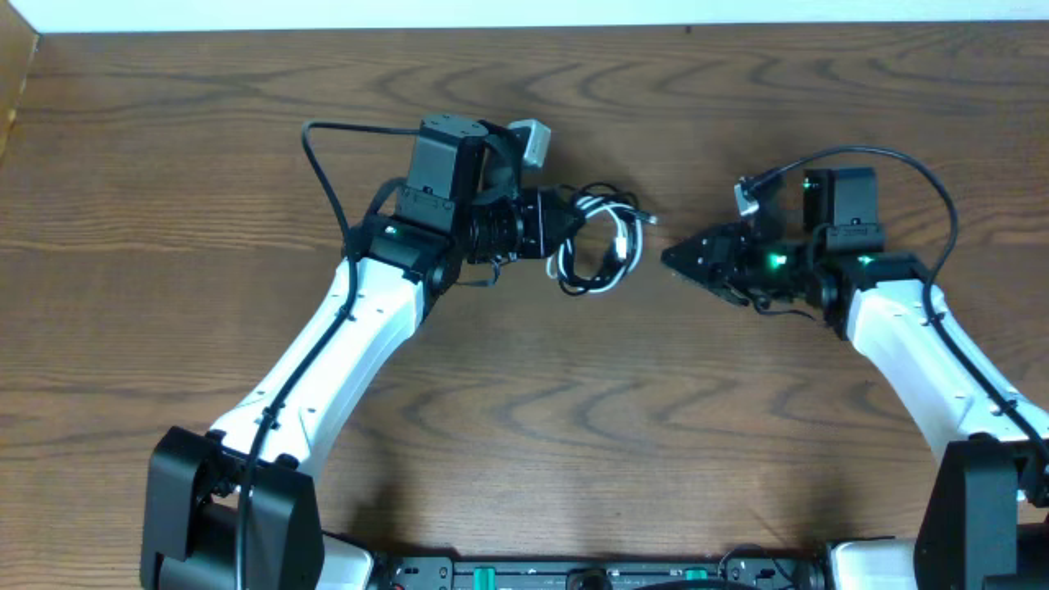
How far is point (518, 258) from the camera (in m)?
0.71
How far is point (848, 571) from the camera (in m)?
0.65
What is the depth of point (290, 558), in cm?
43.1
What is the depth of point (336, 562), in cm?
61.0
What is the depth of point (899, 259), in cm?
61.4
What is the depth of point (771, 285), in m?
0.73
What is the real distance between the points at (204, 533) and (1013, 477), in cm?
47.4
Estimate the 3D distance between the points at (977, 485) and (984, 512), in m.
0.02
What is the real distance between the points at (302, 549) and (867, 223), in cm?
52.7
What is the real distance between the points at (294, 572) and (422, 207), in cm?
29.3
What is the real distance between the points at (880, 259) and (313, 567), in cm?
49.4
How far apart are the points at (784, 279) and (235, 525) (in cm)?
52.0
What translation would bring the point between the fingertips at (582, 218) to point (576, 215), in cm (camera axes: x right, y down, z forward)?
-0.8, -0.2, -1.7
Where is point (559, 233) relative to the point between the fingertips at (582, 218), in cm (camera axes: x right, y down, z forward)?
-2.5, 1.8, -2.9
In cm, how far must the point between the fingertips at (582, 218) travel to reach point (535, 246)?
10.7
